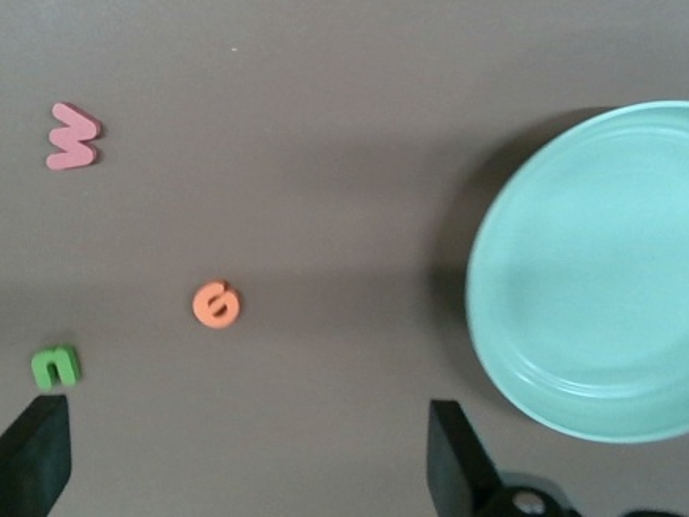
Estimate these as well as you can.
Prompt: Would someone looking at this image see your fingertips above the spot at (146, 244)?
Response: No.

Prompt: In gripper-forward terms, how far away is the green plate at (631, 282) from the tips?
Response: Around 18.7 cm forward.

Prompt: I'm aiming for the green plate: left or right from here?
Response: Hmm, right.

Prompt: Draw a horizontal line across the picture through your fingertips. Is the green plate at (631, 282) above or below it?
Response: In the picture, the green plate at (631, 282) is above the fingertips.

